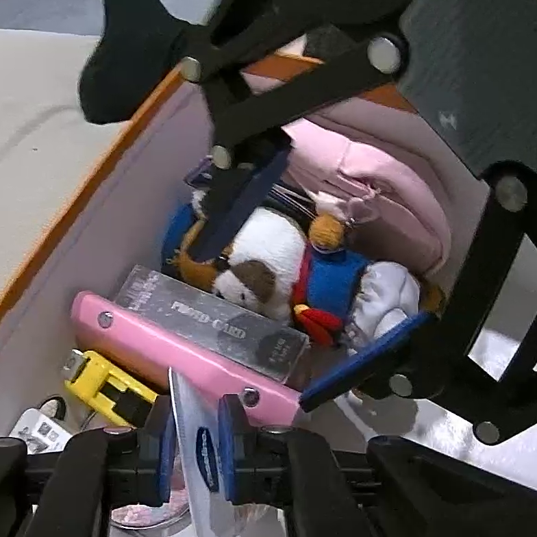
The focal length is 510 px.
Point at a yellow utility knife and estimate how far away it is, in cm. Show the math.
Location: (110, 384)
Edge pixels: (90, 411), (120, 367)
Span in the image = √((120 - 90)² + (411 - 367)²) = 53 px
Real span ≈ 2.2 cm
Depth = focal length · real span / span in the image = 510 · 2.2 / 53 = 21.2 cm
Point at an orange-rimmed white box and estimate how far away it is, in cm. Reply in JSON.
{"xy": [7, 309], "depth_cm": 18.8}
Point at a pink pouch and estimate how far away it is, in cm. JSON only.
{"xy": [370, 185], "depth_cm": 20.1}
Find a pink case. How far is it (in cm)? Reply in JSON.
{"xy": [179, 357], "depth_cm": 19.0}
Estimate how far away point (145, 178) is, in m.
0.23
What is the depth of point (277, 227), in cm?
21.8
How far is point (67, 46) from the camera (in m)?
0.46
